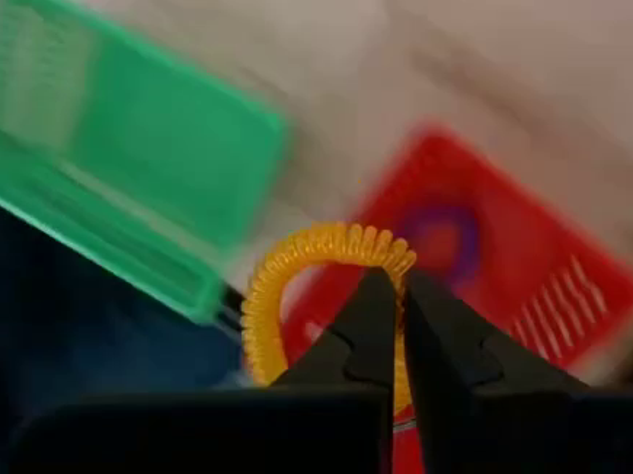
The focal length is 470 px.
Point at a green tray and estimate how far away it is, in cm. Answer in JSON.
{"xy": [104, 138], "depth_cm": 28.4}
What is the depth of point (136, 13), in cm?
26.0
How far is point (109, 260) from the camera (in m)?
0.240
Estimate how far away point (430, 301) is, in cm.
8.6
